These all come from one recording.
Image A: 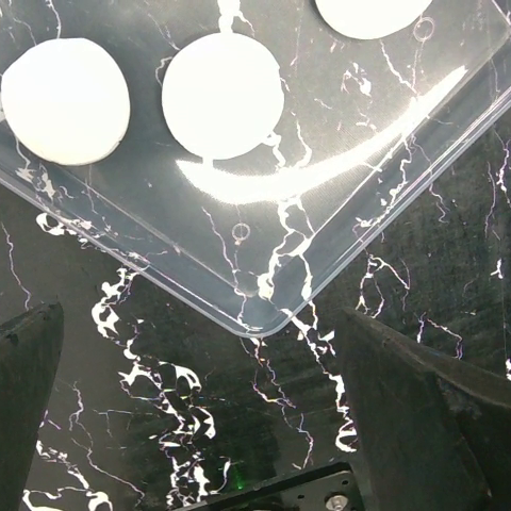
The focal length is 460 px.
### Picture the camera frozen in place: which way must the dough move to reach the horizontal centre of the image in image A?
right

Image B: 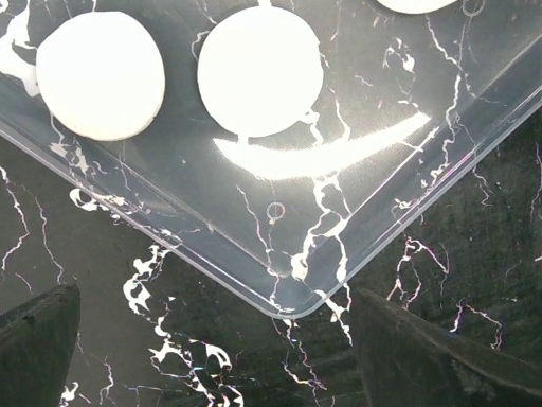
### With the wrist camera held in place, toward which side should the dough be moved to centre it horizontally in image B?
right

